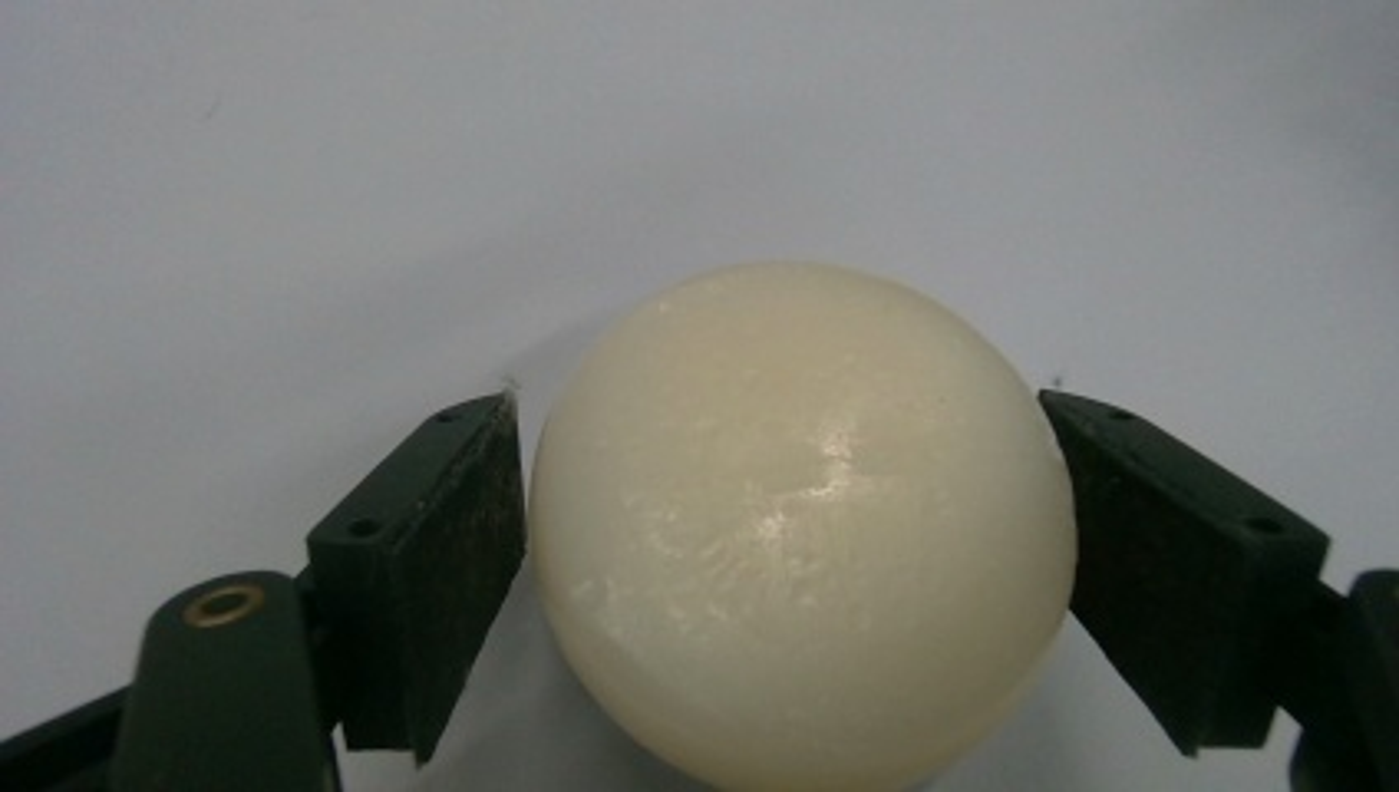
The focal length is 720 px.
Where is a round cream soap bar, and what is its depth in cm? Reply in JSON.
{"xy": [803, 499], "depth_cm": 6.8}
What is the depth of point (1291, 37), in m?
0.18
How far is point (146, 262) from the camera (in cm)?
13.2
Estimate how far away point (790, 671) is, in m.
0.06
